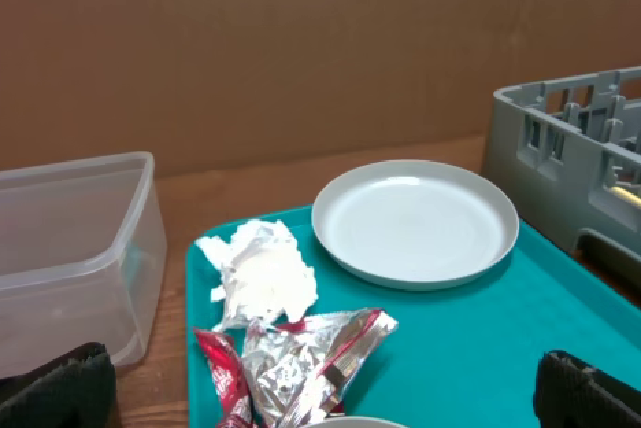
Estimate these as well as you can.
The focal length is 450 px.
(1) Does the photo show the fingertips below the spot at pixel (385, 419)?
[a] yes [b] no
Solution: [b]
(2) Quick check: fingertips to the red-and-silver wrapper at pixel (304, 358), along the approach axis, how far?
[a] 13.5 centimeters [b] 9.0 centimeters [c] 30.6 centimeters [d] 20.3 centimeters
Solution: [a]
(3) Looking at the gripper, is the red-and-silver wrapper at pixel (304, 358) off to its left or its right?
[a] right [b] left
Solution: [b]
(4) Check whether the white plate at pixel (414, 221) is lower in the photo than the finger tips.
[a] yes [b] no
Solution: [b]
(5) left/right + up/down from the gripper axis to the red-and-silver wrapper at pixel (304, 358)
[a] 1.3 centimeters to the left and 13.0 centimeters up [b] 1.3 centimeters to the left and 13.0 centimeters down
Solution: [b]
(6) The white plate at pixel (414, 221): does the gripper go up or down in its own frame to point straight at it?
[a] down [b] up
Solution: [a]
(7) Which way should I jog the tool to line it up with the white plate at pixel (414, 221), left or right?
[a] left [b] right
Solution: [b]
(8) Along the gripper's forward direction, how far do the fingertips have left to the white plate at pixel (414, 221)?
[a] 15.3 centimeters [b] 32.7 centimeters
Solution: [b]
